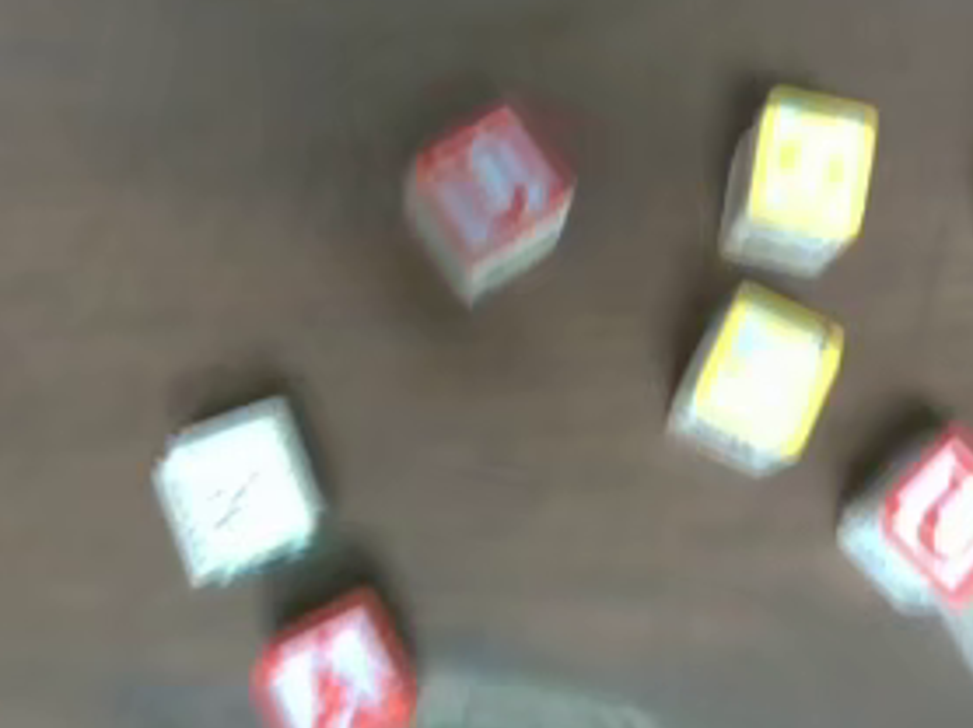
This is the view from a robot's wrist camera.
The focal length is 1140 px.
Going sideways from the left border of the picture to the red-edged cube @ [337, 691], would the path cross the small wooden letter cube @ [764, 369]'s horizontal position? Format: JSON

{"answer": "no"}

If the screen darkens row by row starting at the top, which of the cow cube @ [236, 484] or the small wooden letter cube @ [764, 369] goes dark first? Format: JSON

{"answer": "the small wooden letter cube"}

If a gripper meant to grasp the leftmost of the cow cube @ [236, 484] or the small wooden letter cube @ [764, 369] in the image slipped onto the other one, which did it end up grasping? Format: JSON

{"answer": "the small wooden letter cube"}

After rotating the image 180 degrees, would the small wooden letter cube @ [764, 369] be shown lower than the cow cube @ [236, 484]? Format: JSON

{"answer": "yes"}

